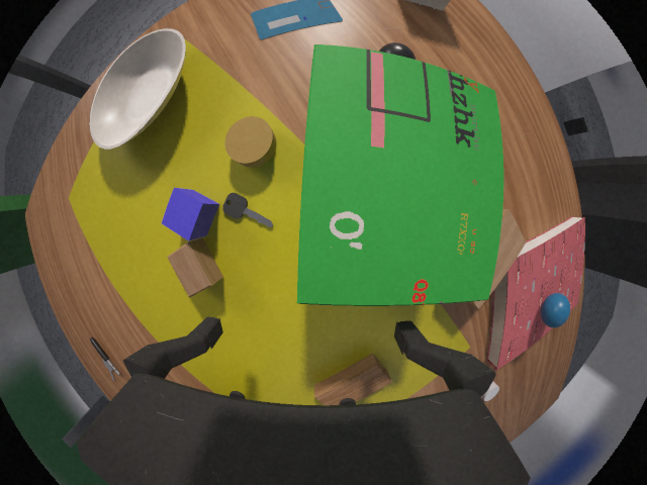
In the real scene, the block at <195, 267> and the card at <293, 16> are separated by 25.7 centimetres, point to point.
The box at <397, 183> and the key at <242, 209> are 12.8 centimetres apart.
Along the camera's viewing axis, the card at <293, 16> is 14.1 centimetres out.
The 3D distance between the surface at <228, 25> and the bowl at <136, 88> comes to 12.1 centimetres.
Checking the box at <397, 183> against the block at <195, 267>, the farther from the camera turns out to be the block.
The camera is separated from the cap at <251, 141> by 14.6 centimetres.
The distance from the camera to the key at <242, 209> comes out to 16.8 centimetres.
In the real scene, the surface at <258, 124> and the surface at <527, 245> are separated by 29.7 centimetres, point to point.
